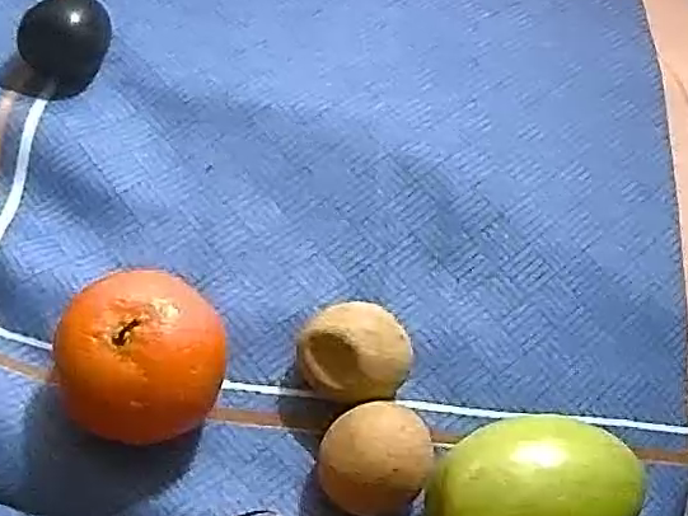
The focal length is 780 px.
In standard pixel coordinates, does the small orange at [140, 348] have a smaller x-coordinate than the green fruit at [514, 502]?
yes

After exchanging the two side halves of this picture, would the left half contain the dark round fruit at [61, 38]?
no

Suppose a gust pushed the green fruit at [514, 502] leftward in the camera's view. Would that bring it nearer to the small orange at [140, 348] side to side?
yes

